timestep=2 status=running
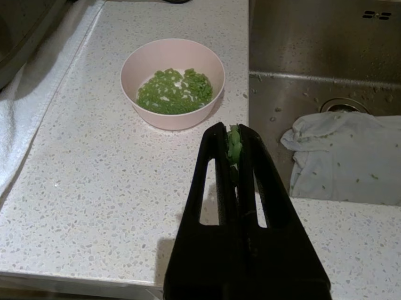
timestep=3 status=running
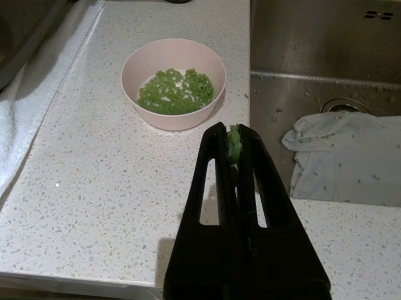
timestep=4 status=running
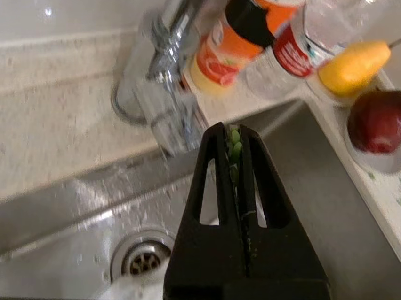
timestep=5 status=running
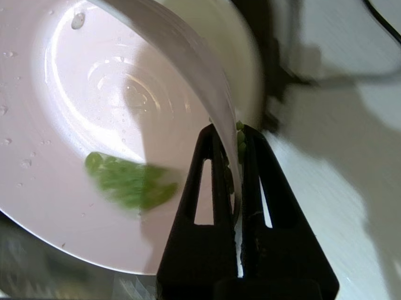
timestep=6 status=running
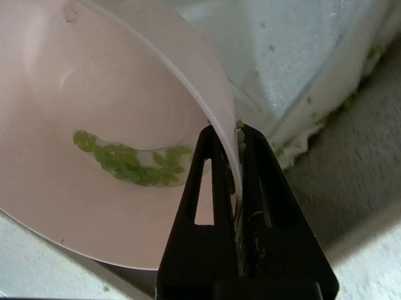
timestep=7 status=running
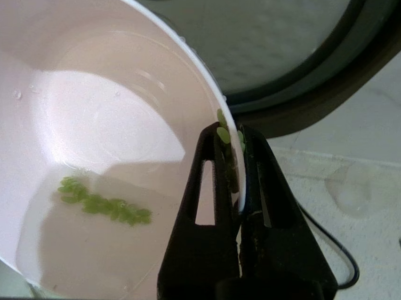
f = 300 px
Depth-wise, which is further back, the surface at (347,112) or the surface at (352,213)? The surface at (352,213).
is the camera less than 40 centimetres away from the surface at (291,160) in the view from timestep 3 No.
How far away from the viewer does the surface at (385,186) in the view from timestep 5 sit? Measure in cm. Roughly 36.4 centimetres.
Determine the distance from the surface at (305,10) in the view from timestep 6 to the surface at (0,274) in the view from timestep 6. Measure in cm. Roughly 50.7 centimetres.
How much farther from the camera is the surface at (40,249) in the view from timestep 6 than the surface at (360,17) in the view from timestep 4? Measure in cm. 7.2 centimetres.
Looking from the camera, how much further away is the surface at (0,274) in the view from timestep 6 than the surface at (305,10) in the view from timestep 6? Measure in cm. Roughly 11.4 centimetres.
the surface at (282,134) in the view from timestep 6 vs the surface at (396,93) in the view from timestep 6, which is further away The surface at (282,134) in the view from timestep 6.
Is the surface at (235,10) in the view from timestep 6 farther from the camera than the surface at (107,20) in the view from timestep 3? No.
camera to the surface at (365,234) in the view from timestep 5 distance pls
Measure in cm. Roughly 36.4 centimetres.
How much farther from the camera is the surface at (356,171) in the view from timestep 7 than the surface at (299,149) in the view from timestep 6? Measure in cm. 6.9 centimetres.
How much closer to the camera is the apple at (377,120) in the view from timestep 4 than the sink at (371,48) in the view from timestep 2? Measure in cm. 19.2 centimetres.
